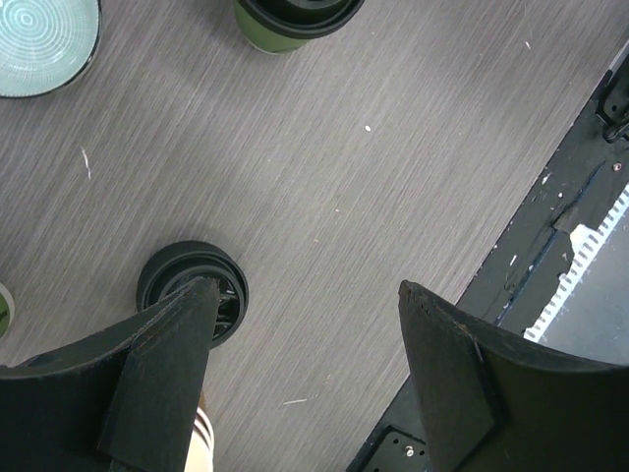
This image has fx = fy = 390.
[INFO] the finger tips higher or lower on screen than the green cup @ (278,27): lower
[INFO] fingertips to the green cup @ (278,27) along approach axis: 6 inches
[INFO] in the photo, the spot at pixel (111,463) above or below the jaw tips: below
